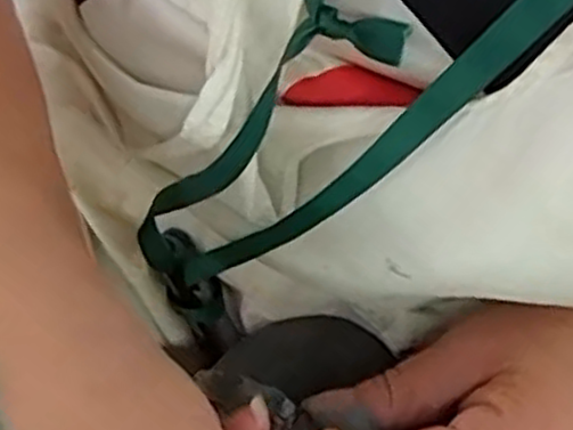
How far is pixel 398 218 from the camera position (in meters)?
0.25

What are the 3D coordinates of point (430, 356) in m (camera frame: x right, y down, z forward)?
(0.050, 0.050, 0.292)

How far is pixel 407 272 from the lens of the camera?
0.837 ft

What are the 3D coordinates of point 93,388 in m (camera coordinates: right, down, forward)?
(-0.050, 0.045, 0.203)

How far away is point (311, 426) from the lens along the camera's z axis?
0.953 feet

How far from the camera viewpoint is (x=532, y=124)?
0.21 metres

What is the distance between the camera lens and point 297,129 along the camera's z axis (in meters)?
0.25

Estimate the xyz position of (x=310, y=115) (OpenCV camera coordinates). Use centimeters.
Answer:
(0.6, -2.9, 24.2)

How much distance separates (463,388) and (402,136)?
0.344 ft

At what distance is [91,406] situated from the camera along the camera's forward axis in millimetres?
201

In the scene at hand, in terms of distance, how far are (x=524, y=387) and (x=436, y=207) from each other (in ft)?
0.23

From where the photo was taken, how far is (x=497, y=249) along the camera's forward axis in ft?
0.77

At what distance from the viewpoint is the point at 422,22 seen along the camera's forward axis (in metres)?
0.20

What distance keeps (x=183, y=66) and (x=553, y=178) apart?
0.12 meters

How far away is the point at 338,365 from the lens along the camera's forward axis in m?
0.32

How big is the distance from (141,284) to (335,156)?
0.13 meters
